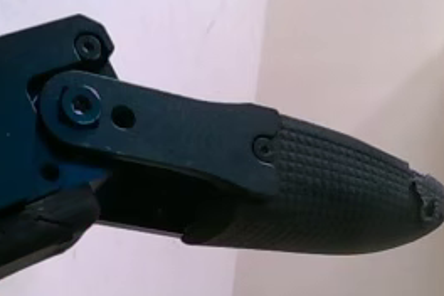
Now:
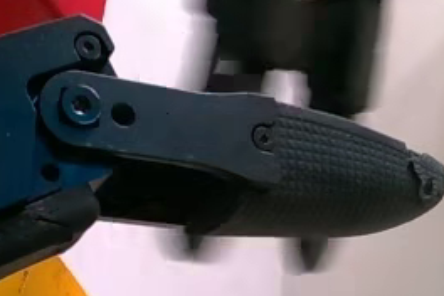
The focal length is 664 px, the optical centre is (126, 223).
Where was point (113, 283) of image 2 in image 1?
out of view
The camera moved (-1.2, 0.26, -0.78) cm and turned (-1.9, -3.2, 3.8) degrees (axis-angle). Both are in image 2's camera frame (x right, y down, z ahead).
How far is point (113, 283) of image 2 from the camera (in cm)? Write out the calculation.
In image 1: out of view, so can't triangulate
Depth ≈ 37.8 cm
